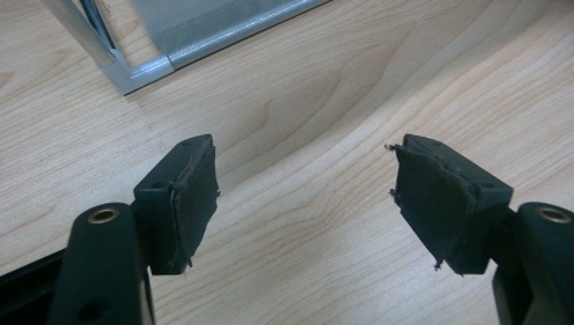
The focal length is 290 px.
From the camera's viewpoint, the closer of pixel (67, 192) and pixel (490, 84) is pixel (67, 192).
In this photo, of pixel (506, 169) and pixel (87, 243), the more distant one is pixel (506, 169).
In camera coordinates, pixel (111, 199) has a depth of 16.1 centimeters.
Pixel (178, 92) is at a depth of 18.1 centimeters.
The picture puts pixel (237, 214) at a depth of 16.1 centimeters.
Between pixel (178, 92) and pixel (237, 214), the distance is 8.4 centimeters.
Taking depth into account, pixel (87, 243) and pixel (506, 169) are 20.5 centimeters apart.
